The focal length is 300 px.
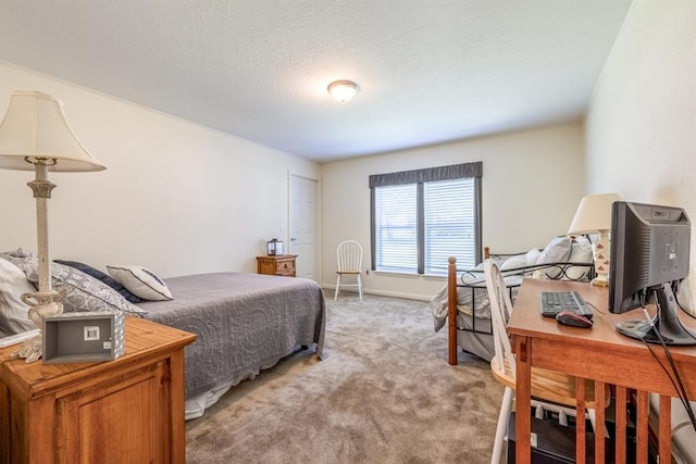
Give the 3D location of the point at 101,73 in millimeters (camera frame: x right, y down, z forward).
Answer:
(-1962, -1265, 2363)

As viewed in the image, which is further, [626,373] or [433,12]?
[433,12]

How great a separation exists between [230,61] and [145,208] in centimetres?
175

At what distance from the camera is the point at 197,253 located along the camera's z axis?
349 centimetres

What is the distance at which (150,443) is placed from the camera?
983 mm

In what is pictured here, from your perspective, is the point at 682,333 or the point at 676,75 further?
the point at 676,75

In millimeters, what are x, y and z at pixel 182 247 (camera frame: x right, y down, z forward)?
(-1863, 171, 3334)

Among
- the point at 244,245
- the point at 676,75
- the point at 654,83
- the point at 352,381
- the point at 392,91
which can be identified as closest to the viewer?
the point at 676,75

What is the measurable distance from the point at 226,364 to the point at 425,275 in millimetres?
3322

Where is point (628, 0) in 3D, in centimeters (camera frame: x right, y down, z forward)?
(156, -129, 165)

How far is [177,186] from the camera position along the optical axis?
330 cm

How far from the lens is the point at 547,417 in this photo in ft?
4.91

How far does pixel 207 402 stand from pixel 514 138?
435 cm

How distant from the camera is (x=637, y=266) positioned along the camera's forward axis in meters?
0.80

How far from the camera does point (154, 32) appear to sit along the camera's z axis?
74.4 inches

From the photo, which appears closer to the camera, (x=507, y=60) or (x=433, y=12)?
(x=433, y=12)

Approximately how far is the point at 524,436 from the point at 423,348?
1.86 meters

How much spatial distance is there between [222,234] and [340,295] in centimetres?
213

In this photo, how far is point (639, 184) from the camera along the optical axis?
1658mm

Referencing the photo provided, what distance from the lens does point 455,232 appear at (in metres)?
4.39

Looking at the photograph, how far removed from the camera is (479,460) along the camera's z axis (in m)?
1.40

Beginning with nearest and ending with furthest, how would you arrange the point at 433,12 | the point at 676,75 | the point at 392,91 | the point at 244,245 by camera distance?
the point at 676,75 < the point at 433,12 < the point at 392,91 < the point at 244,245

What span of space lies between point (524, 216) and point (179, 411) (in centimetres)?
412
